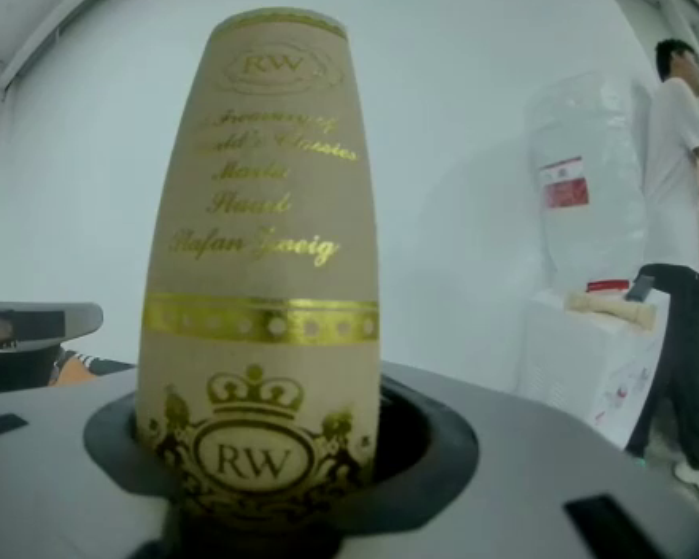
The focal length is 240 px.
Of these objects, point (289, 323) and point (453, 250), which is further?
point (453, 250)

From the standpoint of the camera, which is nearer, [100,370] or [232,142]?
[232,142]

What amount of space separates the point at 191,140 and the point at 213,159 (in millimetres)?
14

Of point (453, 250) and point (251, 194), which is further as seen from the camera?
point (453, 250)

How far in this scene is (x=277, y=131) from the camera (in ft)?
0.184

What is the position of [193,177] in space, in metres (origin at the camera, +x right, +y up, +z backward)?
(-0.043, 0.028, -0.053)

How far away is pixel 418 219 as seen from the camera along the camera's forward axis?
2.077 ft

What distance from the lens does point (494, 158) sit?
60.2 cm

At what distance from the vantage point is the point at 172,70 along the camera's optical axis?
494mm

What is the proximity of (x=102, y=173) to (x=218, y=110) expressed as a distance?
3.563 feet

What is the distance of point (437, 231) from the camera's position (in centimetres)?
63.9

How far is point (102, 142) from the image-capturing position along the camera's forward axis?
526 mm

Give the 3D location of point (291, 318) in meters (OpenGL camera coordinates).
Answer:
(-0.013, -0.009, -0.054)

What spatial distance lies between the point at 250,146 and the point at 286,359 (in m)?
0.055

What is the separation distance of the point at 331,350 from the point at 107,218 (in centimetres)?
106.4

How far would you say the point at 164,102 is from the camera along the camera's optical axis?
52.0cm

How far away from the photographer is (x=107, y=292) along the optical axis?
649 mm

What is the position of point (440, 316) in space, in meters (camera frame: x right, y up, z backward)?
(0.253, -0.105, -0.683)

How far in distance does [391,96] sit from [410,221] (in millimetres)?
356

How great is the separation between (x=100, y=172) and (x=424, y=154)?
1175mm

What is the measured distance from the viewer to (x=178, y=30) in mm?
452
